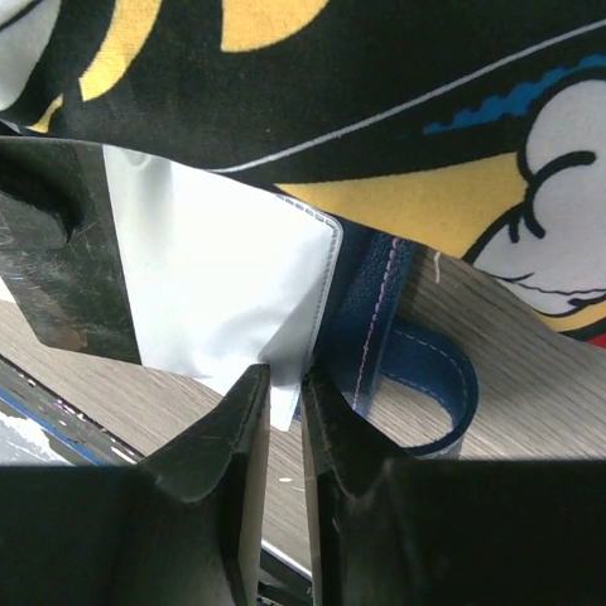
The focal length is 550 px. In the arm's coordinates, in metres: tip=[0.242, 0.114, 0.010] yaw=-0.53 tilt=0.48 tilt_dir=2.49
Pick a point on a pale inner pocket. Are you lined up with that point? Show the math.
Pale inner pocket: at (220, 278)
Going straight down, the gripper lands at: (287, 369)
Gap right in the image ≈ -0.017 m
Gap up in the image ≈ 0.031 m
Image right, in the arm's axes = (cos(yaw), sin(yaw)) = (cos(-0.53), sin(-0.53)) = (0.863, -0.506)
Image up, in the arm's axes = (-sin(yaw), cos(yaw)) = (0.506, 0.863)
Move = gap right * image right + gap up * image up = -0.017 * (0.863, -0.506) + 0.031 * (0.506, 0.863) = (0.001, 0.035) m
Target = tip + move = (0.242, 0.114) + (0.001, 0.035) = (0.243, 0.149) m
Distance to move = sqrt(0.001^2 + 0.035^2) = 0.035 m
Lined up (within 0.02 m)? 0.035 >= 0.02, so no
